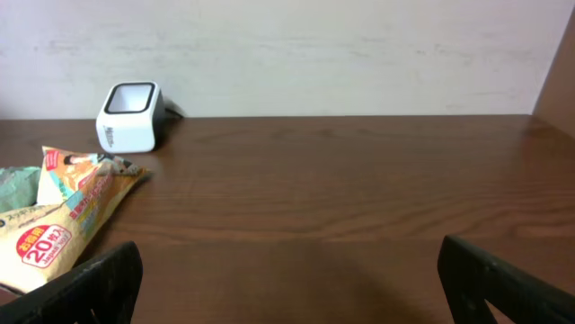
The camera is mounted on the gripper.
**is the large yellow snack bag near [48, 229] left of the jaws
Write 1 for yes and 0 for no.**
1

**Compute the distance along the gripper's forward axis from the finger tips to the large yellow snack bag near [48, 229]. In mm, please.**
About 140 millimetres.

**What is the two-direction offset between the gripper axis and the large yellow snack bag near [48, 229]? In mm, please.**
Left: 217 millimetres, down: 96 millimetres.

